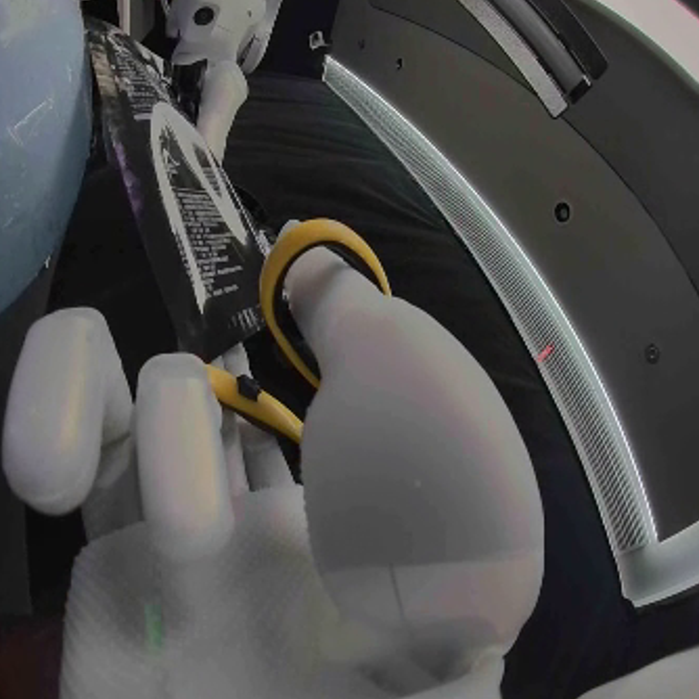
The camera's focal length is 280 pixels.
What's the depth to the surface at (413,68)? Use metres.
Roughly 1.580 m.

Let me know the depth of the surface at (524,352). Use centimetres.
Roughly 132.9 cm.

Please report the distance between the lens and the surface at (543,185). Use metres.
Roughly 1.126 m.

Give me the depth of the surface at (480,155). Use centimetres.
Roughly 137.4 cm.

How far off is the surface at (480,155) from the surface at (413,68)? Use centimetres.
Roughly 76.1 cm.

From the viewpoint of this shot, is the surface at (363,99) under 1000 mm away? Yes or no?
No.

